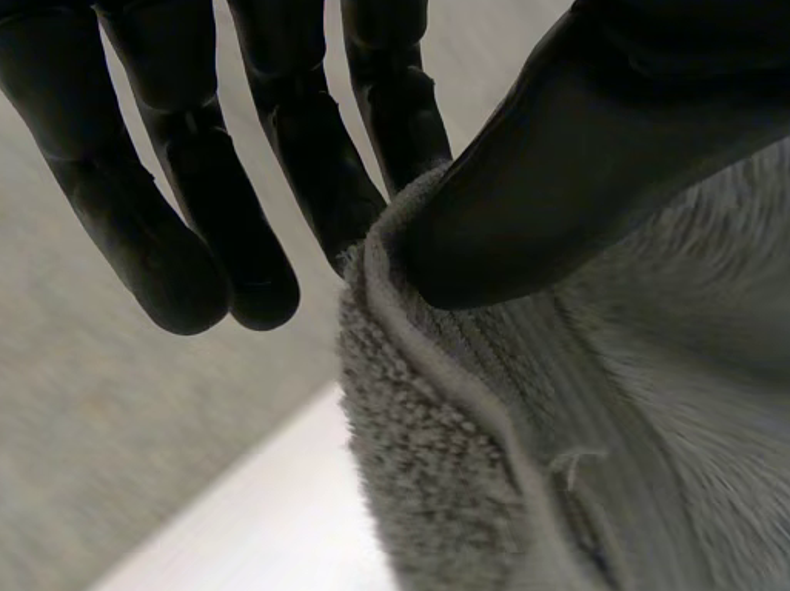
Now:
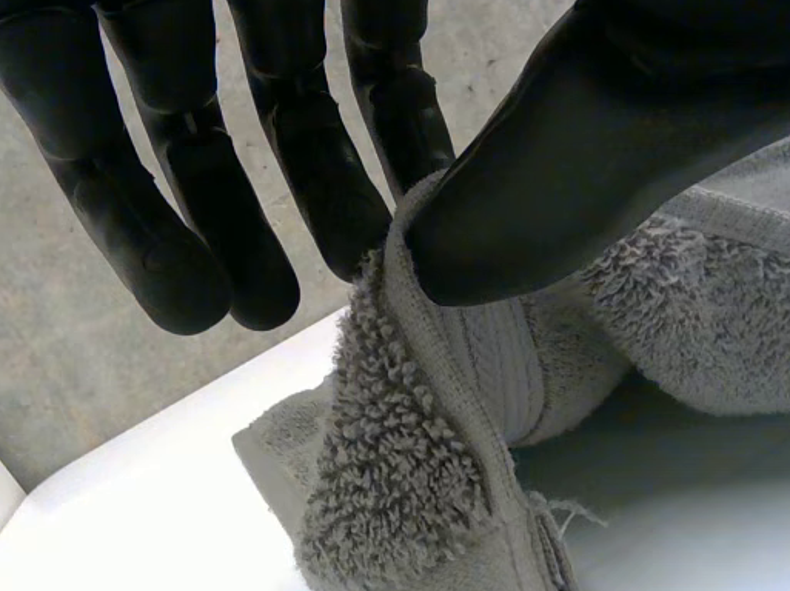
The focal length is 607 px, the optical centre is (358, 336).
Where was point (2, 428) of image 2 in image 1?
out of view
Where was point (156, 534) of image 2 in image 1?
out of view
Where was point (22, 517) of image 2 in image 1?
out of view
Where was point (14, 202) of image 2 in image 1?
out of view
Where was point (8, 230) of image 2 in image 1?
out of view
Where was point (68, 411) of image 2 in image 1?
[34, 580]
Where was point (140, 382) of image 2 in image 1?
[103, 535]
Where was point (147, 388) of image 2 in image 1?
[110, 539]
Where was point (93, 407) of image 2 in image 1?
[59, 569]
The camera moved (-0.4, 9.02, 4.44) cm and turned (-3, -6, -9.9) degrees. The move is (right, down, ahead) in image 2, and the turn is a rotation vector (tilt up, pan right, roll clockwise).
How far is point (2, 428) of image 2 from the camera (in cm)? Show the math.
Match in image 1: out of view, so can't triangulate
Estimated depth ≈ 65.0 cm
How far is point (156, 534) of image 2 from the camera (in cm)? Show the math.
Match in image 1: out of view, so can't triangulate
Estimated depth ≈ 37.6 cm
